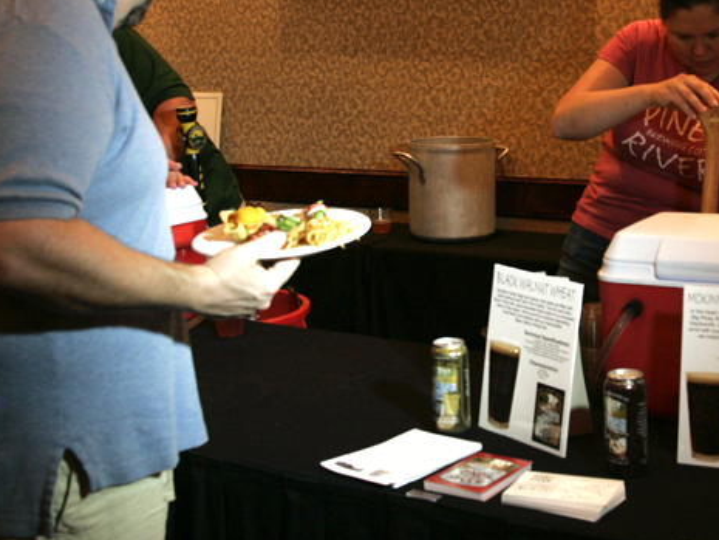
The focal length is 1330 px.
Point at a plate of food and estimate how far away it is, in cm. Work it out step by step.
Pixel: (285, 231)
Opposite edges: (195, 237), (370, 225)
Apparent span = sqrt((370 - 195)^2 + (237 - 225)^2) = 175 px
Real span: about 29.4 cm
Depth = focal length * real span / apparent span = 1330 * 29.4 / 175 = 223.4 cm
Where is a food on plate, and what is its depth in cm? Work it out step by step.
Pixel: (293, 225)
Opposite edges: (223, 223), (354, 228)
Apparent span = sqrt((354 - 223)^2 + (228 - 223)^2) = 131 px
Real span: about 22.1 cm
Depth = focal length * real span / apparent span = 1330 * 22.1 / 131 = 224.4 cm
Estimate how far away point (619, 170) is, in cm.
282.3
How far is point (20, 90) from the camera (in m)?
1.527
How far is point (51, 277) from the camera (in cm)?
156.2
